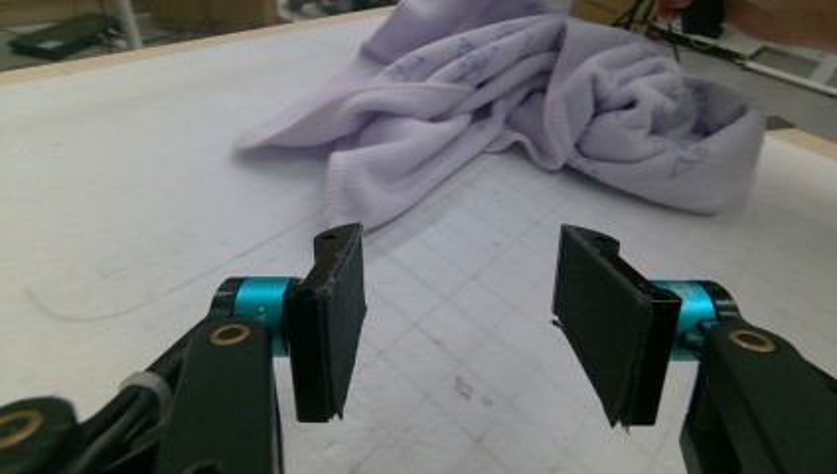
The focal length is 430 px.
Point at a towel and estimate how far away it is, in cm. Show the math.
Position in the image: (514, 109)
Edges: (268, 121), (745, 98)
Size in the image = √((745 - 268)² + (121 - 98)²) = 478 px
Real size ≈ 30.8 cm
Depth = focal length · real size / size in the image = 430 · 30.8 / 478 = 27.7 cm
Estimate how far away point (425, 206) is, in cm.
23.5
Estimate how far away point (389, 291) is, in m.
0.19
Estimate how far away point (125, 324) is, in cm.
16.0
